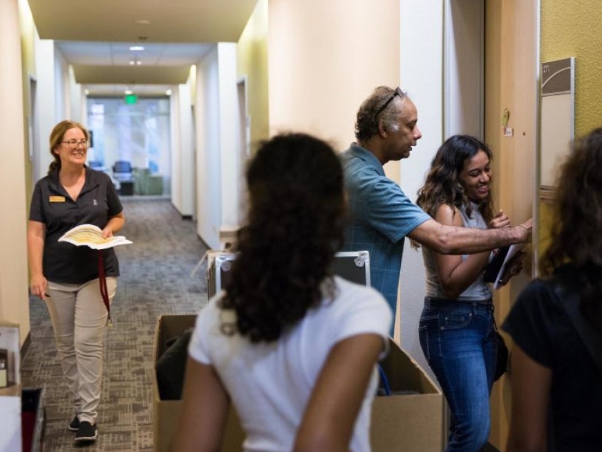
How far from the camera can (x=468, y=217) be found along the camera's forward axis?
2.94 metres

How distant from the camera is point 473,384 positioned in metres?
2.85

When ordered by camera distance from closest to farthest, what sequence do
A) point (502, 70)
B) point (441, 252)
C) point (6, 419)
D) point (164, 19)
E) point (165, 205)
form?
point (6, 419)
point (441, 252)
point (502, 70)
point (164, 19)
point (165, 205)

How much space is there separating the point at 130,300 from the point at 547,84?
622cm

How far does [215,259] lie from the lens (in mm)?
2294

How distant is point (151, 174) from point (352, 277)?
24662mm

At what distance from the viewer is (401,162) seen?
375cm

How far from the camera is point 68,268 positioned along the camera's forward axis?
4.28 metres

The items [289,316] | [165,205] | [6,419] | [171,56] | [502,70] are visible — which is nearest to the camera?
[289,316]

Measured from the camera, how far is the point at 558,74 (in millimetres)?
2652

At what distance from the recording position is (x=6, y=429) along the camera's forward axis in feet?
5.32

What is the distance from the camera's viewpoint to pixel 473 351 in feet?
9.42

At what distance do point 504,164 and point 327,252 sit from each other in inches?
86.2

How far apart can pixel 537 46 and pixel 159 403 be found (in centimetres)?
172

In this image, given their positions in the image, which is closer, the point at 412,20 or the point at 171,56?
the point at 412,20

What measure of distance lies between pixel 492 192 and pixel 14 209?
399 cm

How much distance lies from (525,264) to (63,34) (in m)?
7.85

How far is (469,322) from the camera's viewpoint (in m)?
2.88

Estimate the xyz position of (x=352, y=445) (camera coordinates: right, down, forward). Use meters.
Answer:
(0.07, 0.32, 1.32)

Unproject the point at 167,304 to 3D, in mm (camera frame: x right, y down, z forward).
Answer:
(-1166, 690, 8103)

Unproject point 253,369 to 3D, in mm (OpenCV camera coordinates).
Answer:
(-68, 207, 1326)

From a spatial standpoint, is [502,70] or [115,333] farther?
[115,333]

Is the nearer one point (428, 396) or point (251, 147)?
point (251, 147)
